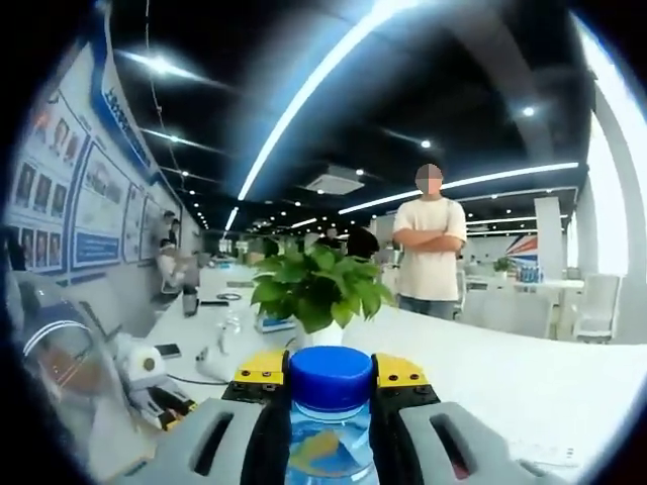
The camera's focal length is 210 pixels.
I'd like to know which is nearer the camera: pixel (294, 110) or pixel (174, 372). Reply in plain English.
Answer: Pretty sure it's pixel (174, 372).
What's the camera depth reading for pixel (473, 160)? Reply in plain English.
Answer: 2.66 m.
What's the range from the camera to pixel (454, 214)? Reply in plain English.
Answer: That's 1.14 m.
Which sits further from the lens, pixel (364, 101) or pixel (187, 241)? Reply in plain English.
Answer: Pixel (187, 241) is farther.
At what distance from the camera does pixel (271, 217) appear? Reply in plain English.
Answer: 5.30 m or so.
